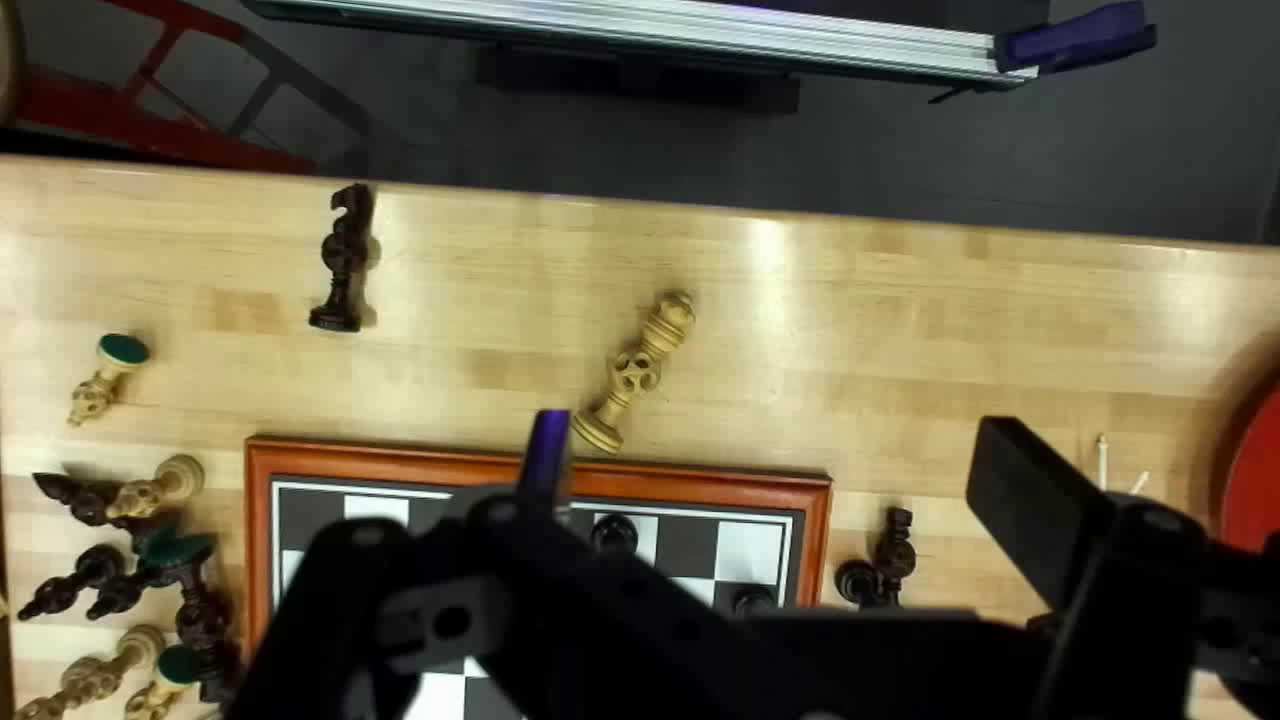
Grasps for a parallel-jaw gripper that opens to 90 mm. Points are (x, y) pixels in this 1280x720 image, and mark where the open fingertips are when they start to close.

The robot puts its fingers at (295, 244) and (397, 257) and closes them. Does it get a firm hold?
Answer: Yes

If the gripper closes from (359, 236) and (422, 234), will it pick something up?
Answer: No

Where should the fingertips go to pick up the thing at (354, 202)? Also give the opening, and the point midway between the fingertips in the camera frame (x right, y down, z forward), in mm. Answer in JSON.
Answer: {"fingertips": [[295, 273], [401, 269]], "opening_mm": 66, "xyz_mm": [-182, -56, 455]}

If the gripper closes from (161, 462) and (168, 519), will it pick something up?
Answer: Yes

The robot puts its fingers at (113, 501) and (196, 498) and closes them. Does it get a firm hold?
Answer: Yes

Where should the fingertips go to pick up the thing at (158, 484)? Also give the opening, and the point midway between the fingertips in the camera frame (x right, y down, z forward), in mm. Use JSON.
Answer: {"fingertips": [[152, 461], [156, 521]], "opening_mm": 41, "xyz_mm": [-314, 84, 473]}

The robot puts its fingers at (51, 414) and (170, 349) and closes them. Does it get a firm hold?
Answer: Yes

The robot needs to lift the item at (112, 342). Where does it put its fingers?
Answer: [[79, 363], [136, 397]]

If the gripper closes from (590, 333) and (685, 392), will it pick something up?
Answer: Yes

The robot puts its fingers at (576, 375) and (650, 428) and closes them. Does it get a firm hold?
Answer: Yes

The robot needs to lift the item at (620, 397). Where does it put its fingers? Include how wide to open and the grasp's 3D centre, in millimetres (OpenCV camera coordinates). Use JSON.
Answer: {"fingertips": [[604, 343], [671, 382]], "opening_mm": 49, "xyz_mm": [-3, 1, 463]}

